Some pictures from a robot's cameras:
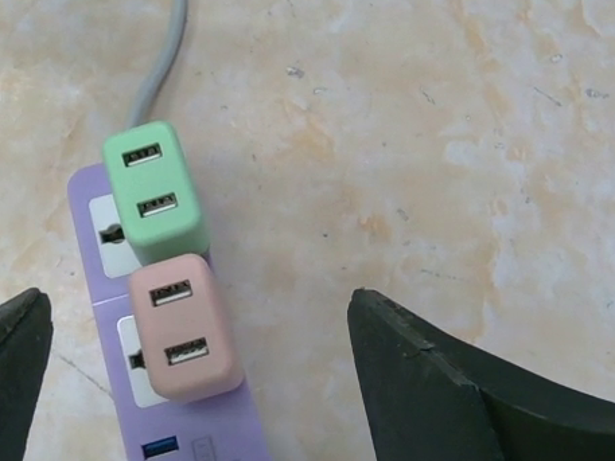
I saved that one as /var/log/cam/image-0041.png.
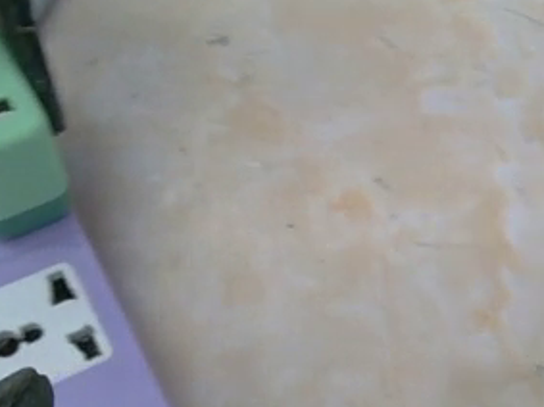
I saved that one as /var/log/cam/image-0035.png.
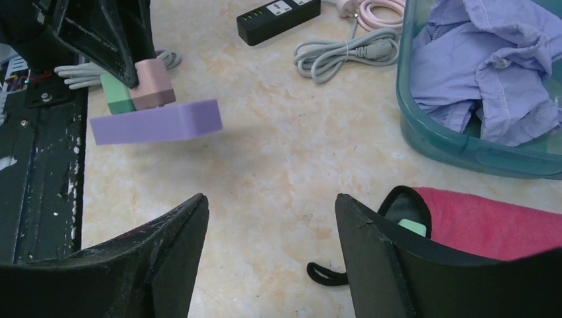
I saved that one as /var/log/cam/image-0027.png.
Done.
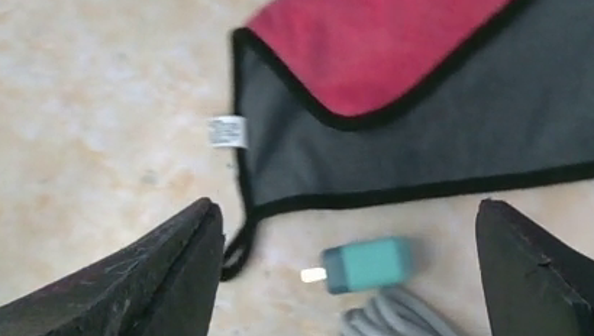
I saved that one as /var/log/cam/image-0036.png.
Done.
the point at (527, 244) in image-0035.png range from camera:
28.4 centimeters
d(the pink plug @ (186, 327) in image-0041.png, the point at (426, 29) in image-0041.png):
20.7 centimeters
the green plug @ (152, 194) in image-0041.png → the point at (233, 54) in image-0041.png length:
12.8 centimeters
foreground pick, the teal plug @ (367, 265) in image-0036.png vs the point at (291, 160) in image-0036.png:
the teal plug @ (367, 265) in image-0036.png
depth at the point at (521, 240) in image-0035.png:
28.4 centimeters
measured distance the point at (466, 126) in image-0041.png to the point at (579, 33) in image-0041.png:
8.2 centimeters
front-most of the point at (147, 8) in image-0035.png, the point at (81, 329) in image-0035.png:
the point at (81, 329) in image-0035.png
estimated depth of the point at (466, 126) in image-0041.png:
28.7 centimeters
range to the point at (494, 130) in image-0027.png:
34.1 centimeters
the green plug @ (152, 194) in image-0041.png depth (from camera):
17.8 centimeters
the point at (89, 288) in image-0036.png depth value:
9.5 centimeters
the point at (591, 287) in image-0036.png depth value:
8.8 centimeters
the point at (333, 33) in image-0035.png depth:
32.4 centimeters
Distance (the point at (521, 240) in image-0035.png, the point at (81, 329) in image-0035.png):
15.0 centimeters
